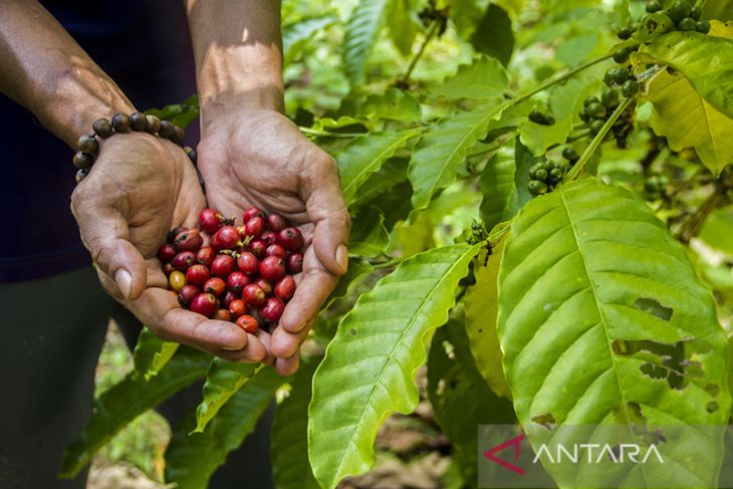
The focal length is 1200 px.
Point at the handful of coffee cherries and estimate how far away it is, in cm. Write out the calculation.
Position in the image: (235, 266)
Opposite edges: (163, 266), (301, 267)
Apparent span = √((301 − 163)² + (267 − 266)²) = 138 px
True span ≈ 9.1 cm
Distance = focal length × true span ÷ apparent span = 1200 × 9.1 ÷ 138 = 79.1 cm
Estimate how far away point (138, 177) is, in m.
0.757
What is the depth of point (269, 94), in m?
0.820
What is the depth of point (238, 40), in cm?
82.8
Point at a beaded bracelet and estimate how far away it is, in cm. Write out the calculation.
Position in the image: (125, 127)
Opposite edges: (76, 146), (183, 130)
Apparent span = √((183 − 76)² + (146 − 130)²) = 108 px
True span ≈ 6.9 cm
Distance = focal length × true span ÷ apparent span = 1200 × 6.9 ÷ 108 = 76.7 cm
